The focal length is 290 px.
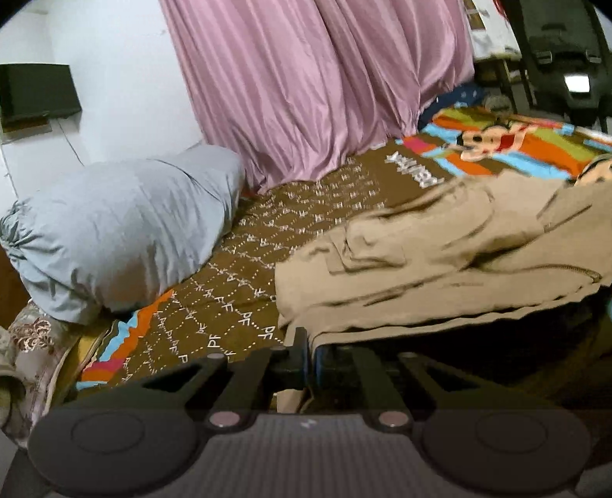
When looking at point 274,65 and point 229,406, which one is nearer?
point 229,406

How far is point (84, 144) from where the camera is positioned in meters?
1.400

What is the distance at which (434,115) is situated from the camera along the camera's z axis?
1.166 meters

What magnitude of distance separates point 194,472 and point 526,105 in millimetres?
1632

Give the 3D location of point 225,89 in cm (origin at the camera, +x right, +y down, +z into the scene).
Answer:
(-40.8, -81.3, 125.9)

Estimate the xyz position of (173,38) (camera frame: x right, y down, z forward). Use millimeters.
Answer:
(-718, -1159, 1127)

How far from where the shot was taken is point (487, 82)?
1164mm

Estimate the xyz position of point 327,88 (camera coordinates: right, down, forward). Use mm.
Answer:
(101, -767, 1221)

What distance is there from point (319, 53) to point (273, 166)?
2.100 ft

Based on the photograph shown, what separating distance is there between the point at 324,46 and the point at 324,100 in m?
0.327

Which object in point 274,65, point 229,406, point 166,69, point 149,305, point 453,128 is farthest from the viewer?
point 166,69

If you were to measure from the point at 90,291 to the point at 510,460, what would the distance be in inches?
31.65

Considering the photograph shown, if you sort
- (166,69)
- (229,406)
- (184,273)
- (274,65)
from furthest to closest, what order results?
(166,69), (274,65), (184,273), (229,406)

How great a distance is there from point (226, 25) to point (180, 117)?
587 millimetres

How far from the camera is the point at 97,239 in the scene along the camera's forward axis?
1.929ft

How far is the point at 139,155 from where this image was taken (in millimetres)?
1494

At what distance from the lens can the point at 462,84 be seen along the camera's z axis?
4.182 ft

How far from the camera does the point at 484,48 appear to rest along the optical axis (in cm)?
120.6

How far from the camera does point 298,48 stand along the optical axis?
1.130 meters

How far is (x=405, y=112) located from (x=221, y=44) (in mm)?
1036

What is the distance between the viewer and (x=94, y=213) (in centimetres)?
61.2

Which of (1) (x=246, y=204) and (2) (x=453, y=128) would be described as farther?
(1) (x=246, y=204)

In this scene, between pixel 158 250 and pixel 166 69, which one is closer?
pixel 158 250
